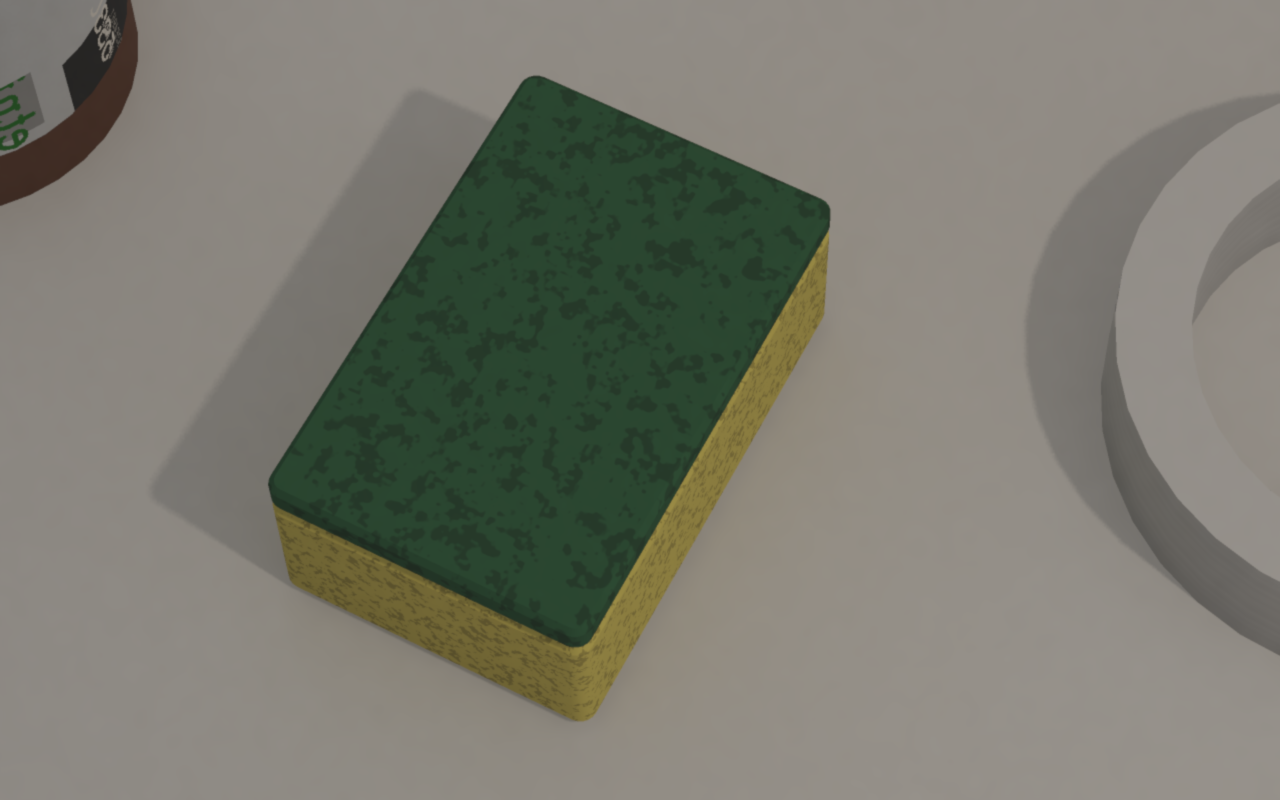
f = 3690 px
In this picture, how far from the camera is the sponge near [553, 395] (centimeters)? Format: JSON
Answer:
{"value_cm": 58.1}
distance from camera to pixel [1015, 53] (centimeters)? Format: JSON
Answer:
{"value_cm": 65.3}
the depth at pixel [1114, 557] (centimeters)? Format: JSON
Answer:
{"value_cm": 60.6}
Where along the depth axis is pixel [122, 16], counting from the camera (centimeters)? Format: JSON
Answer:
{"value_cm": 63.7}
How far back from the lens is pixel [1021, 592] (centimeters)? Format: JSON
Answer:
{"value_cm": 60.4}
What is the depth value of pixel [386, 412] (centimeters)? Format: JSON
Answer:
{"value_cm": 58.0}
